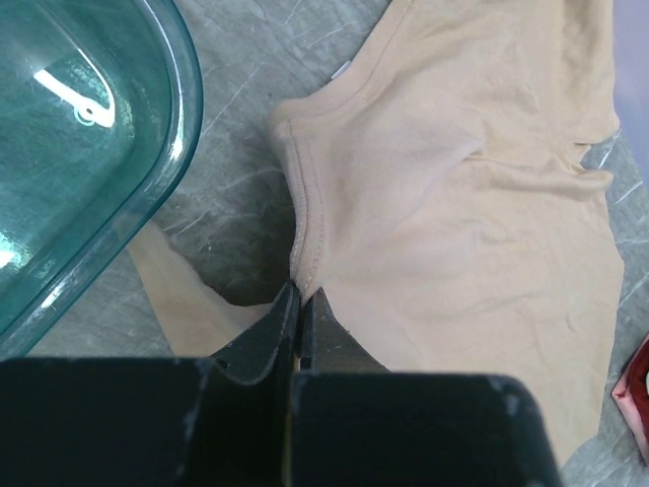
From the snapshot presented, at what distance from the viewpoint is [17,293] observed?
241 mm

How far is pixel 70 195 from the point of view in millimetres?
248

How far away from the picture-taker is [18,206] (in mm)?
237

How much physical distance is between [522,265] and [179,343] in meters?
0.347

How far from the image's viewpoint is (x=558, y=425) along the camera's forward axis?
50.5 cm

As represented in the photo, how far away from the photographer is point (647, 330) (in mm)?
603

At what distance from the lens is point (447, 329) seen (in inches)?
14.99

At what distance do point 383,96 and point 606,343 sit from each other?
1.564 feet

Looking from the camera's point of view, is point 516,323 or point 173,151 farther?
point 516,323

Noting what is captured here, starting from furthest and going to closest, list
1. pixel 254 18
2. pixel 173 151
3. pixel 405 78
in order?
pixel 405 78
pixel 254 18
pixel 173 151

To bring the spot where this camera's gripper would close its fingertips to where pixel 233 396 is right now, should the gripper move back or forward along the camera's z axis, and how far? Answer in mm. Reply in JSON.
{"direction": "back", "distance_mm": 106}

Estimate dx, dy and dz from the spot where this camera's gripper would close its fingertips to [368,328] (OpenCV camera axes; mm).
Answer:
(42, 48, 168)

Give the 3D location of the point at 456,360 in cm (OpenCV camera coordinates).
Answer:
(13.4, 11.5, 39.7)

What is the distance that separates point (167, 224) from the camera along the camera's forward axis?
0.908 feet

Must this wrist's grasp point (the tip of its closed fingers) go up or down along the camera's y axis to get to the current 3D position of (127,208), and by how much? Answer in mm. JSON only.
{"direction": "up", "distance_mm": 36}

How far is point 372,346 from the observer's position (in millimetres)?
324

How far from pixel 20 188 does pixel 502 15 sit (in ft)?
1.370

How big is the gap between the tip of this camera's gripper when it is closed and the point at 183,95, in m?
0.119

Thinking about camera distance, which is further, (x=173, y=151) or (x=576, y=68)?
(x=576, y=68)

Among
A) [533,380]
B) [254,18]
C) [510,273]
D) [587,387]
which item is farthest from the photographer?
[587,387]

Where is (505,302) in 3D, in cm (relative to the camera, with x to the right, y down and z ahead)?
(19.3, 6.0, 41.9)

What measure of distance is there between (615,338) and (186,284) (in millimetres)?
602

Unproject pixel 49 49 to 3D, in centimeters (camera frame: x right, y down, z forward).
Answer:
(-16.1, -11.6, 23.1)

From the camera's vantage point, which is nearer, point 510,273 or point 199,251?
point 199,251

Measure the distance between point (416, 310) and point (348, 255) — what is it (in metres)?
0.108

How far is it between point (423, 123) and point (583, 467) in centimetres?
59.3

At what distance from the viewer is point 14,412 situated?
0.102 ft
